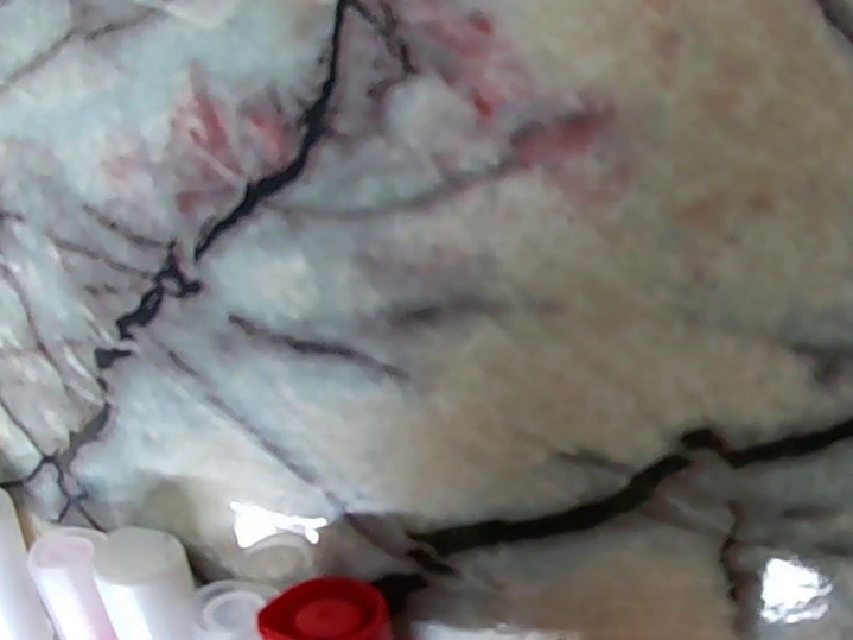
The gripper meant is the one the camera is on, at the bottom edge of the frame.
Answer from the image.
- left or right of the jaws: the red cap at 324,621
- From what I can see, left.
